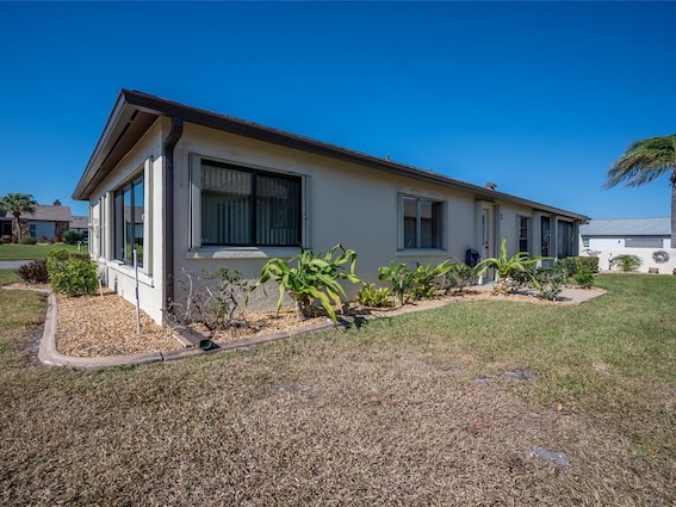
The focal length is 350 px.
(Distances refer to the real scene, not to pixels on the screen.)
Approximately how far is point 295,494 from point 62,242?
150ft

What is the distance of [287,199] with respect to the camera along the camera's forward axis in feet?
21.0

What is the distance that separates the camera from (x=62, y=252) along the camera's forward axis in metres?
8.73

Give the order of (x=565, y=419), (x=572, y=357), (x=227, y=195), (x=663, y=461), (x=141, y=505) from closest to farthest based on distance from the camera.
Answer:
(x=141, y=505), (x=663, y=461), (x=565, y=419), (x=572, y=357), (x=227, y=195)

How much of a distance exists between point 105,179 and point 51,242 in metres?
37.1

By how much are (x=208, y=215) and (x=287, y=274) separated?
5.09 feet

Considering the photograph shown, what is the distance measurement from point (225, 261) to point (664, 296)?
35.2ft

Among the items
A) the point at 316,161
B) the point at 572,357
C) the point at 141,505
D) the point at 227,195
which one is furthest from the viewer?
the point at 316,161

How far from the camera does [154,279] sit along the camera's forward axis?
16.7 ft

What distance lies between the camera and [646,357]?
165 inches

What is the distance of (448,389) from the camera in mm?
3180

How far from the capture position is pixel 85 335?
14.5 feet

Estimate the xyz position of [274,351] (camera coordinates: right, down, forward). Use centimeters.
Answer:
(-75, 115, 413)

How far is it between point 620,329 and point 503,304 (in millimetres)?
2004

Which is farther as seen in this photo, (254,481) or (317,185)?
(317,185)

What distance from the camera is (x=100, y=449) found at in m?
2.12

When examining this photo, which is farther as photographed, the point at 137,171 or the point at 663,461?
the point at 137,171

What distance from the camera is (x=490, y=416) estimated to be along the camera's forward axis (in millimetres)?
2709

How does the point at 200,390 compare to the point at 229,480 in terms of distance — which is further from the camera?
the point at 200,390

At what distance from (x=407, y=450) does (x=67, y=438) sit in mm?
2182

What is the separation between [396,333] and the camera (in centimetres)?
500

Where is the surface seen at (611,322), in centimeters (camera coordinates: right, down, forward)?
(436, 111, 590)

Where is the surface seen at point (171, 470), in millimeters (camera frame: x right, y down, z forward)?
(-945, 1224, 1960)
